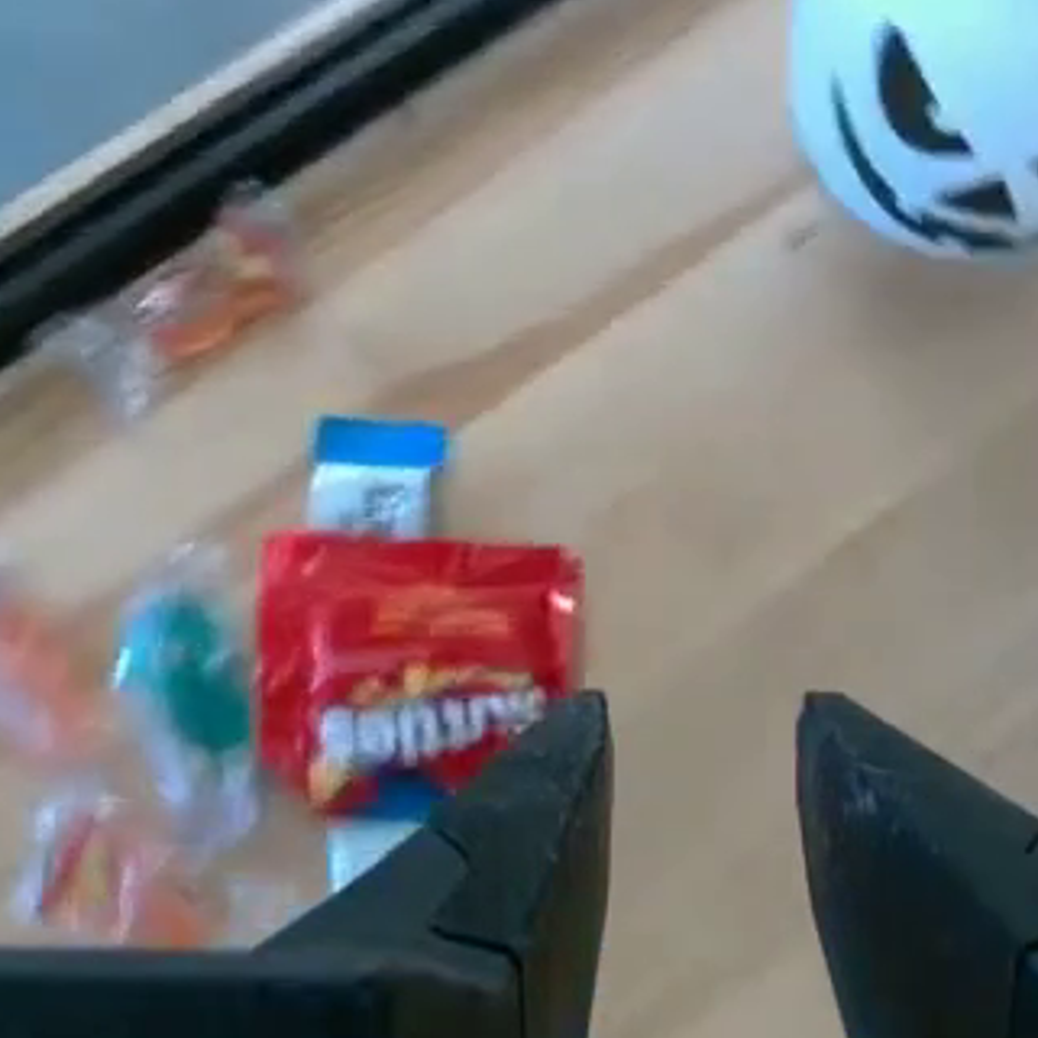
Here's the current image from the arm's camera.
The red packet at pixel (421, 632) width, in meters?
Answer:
That'd be about 0.076 m.
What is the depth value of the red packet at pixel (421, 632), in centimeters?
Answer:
It's 25.7 cm away.
